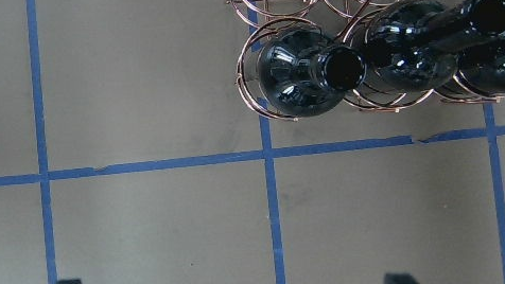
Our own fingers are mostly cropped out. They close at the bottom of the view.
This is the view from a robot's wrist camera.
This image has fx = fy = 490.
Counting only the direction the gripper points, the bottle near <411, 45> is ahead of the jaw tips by 8.0in.
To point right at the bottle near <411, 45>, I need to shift 5.6in to the right and 3.1in up.
